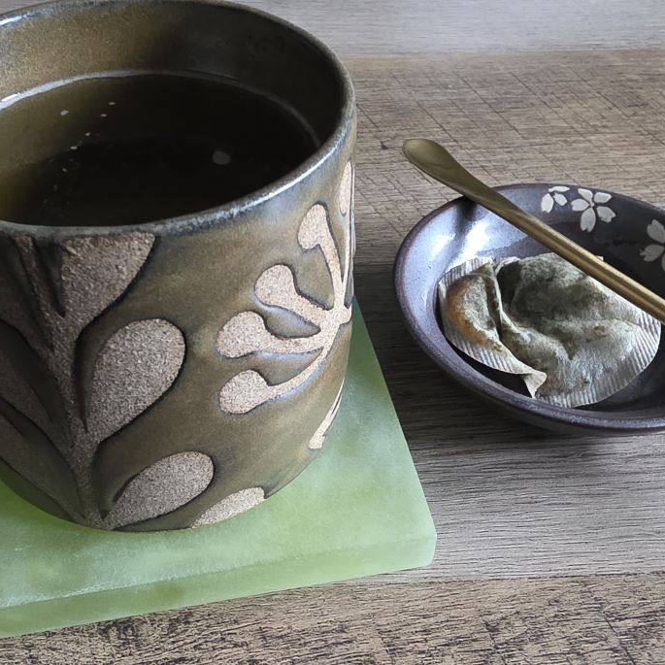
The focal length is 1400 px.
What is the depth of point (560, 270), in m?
0.325
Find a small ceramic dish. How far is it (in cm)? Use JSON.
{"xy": [626, 250], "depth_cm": 34.2}
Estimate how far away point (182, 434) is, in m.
0.256
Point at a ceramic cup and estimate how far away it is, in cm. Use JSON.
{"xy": [134, 303], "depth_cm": 23.5}
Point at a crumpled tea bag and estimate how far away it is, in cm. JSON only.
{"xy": [547, 326], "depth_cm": 31.6}
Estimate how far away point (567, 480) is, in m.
0.300
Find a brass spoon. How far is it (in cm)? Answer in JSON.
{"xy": [659, 308], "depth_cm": 30.7}
